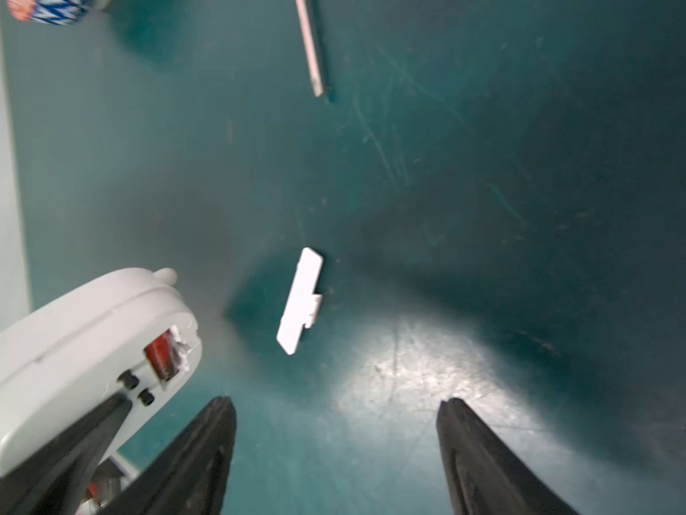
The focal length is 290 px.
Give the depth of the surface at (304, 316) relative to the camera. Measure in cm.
About 17.1cm

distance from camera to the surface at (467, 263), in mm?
About 128mm

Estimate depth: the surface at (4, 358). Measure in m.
About 0.109m

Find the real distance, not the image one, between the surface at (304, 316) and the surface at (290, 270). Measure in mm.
About 28mm

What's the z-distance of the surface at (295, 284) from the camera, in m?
About 0.173m

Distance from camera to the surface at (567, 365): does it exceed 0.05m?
Yes

